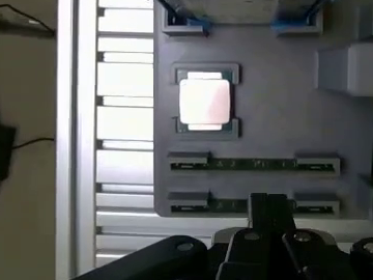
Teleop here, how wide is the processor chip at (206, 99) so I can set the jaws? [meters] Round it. 0.04 meters
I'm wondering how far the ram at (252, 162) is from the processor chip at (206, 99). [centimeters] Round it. 7 centimeters
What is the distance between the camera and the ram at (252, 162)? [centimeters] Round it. 36 centimeters
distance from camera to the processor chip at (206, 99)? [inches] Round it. 14 inches
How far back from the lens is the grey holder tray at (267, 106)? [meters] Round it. 0.36 meters
